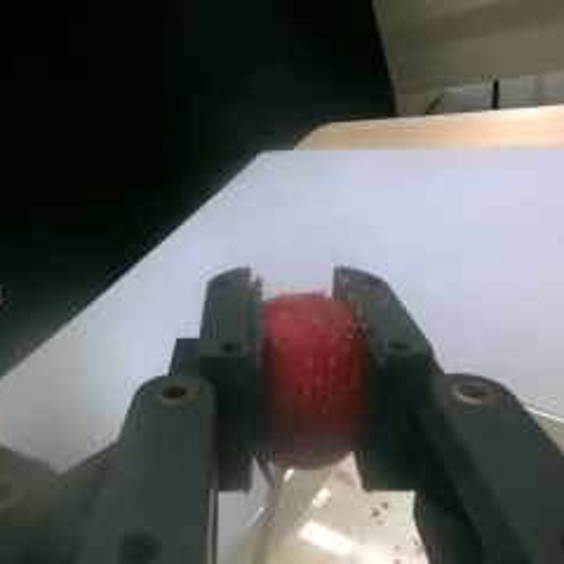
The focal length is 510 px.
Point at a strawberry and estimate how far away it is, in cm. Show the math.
Location: (313, 381)
Endpoints: (313, 294), (313, 468)
Size in the image = 468 - 294 = 174 px
Actual size: about 3.0 cm
Depth = focal length * actual size / size in the image = 510 * 3.0 / 174 = 8.8 cm
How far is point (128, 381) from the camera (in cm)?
37.2
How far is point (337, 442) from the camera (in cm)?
8.4
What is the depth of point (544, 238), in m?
0.302
